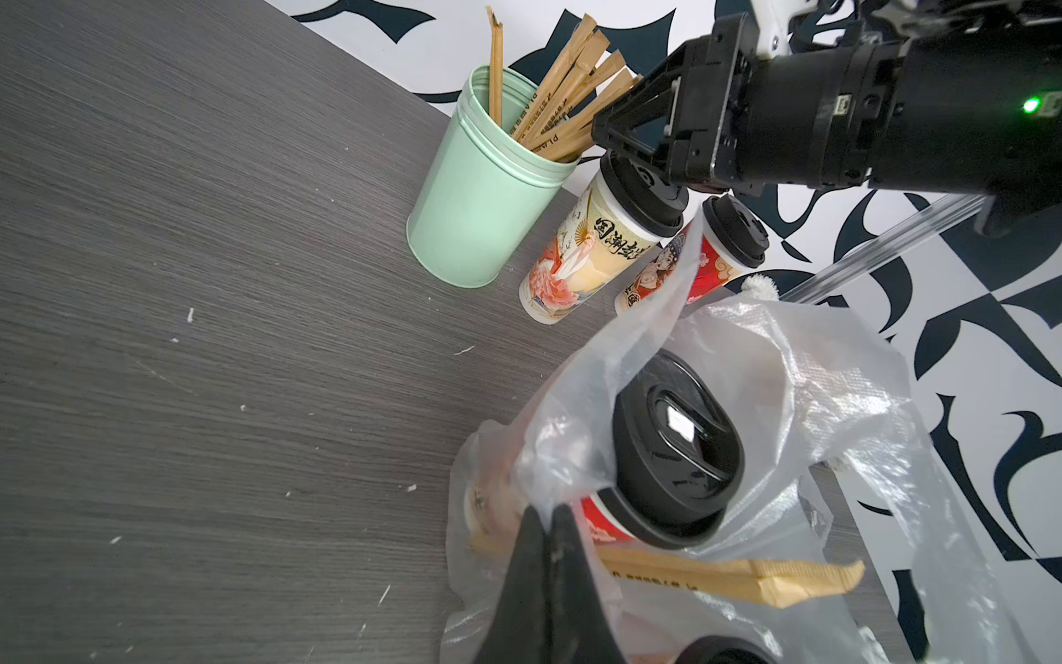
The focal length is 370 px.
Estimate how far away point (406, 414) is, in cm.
27.9
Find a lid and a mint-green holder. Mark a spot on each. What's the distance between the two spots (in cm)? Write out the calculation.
Lid: at (654, 201), depth ≈ 28.3 cm
Mint-green holder: at (488, 190), depth ≈ 28.3 cm
Difference in the image plane ≈ 12.7 cm
Depth difference = 28.3 − 28.3 = 0.0 cm
Straight-line distance = √(difference in the image plane² + depth difference²) = √(12.7² + 0.0²) = 12.7 cm
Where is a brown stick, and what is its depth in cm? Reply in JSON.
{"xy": [588, 24], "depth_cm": 28.3}
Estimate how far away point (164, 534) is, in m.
0.183
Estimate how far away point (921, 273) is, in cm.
67.4
